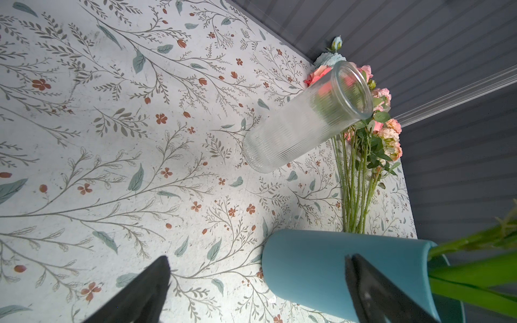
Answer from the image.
Q1. Would nudging the camera rightward bring the floral table cover at (x=139, y=86) closer to the middle of the view?
A1. No

Q2. Would a small rightward step of the gripper, as seen by the wrist camera, shrink its side-to-side gap to the vase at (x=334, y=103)?
A2. Yes

Q3. Suppose the floral table cover at (x=139, y=86) gets bumped leftward in the photo. Does that move it toward the centre?
A3. No

